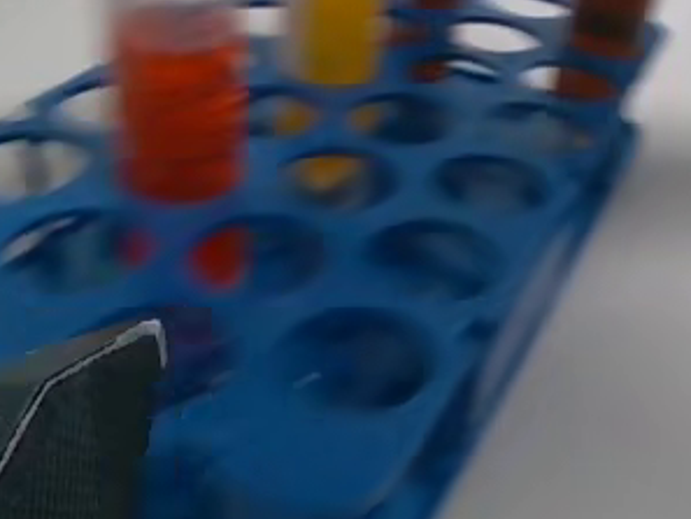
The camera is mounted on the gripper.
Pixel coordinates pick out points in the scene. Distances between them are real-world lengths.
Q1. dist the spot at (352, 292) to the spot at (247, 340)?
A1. Around 1.0 in, point to point.

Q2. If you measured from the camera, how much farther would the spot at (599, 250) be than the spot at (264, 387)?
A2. Around 4.6 in deeper.

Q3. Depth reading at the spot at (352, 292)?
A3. Depth: 7.0 in.

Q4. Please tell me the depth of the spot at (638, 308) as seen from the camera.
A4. About 9.8 in from the camera.

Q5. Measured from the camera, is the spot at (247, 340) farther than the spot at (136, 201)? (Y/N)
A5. N

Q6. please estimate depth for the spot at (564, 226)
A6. Maybe 8.5 in.

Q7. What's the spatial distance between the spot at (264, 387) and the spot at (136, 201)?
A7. Just about 2.5 in.

